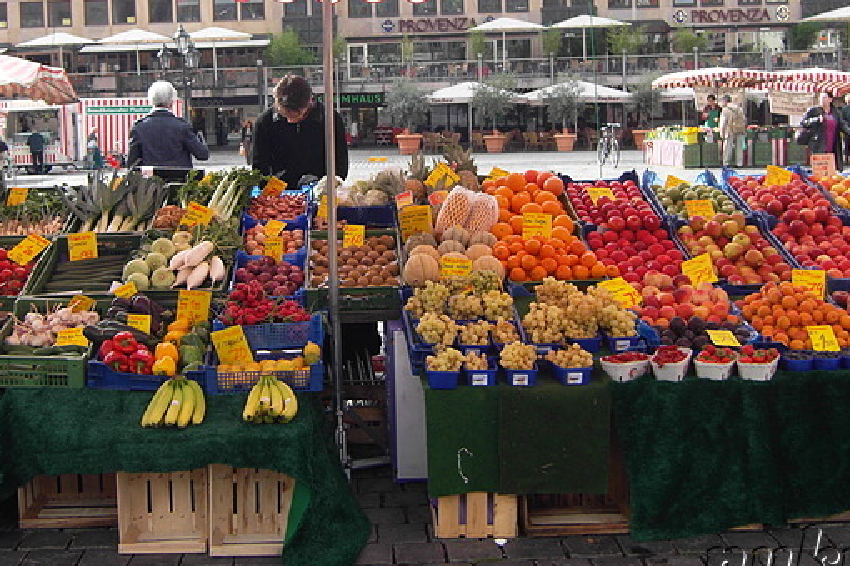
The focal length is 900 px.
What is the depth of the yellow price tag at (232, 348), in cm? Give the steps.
Edges: (225, 327), (239, 366)
Physical size ≈ 17.5 cm
Size in pixels = sqrt((239 - 225)^2 + (366 - 327)^2) = 41 px
Distance = focal length * physical size / size in pixels = 900 * 17.5 / 41 = 384.1 cm
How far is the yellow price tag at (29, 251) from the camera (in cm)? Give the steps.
Edges: (13, 262), (44, 236)
Physical size ≈ 21.1 cm
Size in pixels = sqrt((44 - 13)^2 + (262 - 236)^2) = 40 px
Distance = focal length * physical size / size in pixels = 900 * 21.1 / 40 = 474.8 cm
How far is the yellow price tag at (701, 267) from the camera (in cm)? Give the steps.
Edges: (681, 270), (716, 271)
Physical size ≈ 17.4 cm
Size in pixels = sqrt((716 - 681)^2 + (271 - 270)^2) = 35 px
Distance = focal length * physical size / size in pixels = 900 * 17.4 / 35 = 447.4 cm
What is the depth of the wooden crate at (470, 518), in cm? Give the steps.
Edges: (432, 515), (518, 515)
Physical size ≈ 34.9 cm
Size in pixels = 518 - 432 = 86 px
Distance = focal length * physical size / size in pixels = 900 * 34.9 / 86 = 365.2 cm
